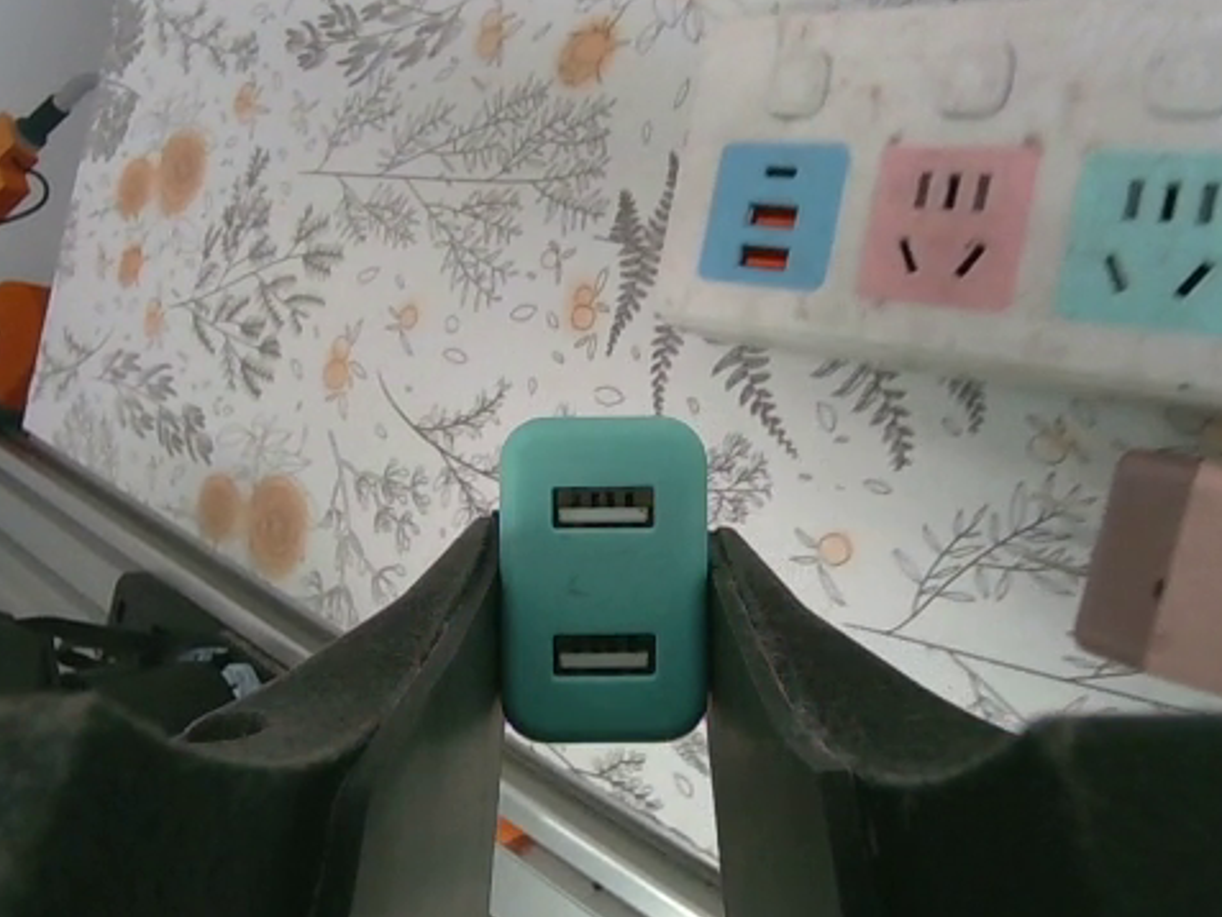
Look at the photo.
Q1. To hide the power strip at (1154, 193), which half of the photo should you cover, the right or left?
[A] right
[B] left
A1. A

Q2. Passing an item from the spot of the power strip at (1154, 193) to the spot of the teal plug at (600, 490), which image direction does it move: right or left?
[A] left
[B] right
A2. A

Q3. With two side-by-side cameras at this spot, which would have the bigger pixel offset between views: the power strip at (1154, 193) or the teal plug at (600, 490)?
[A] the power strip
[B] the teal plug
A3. B

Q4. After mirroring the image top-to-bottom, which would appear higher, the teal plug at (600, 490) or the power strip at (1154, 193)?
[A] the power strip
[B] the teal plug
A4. B

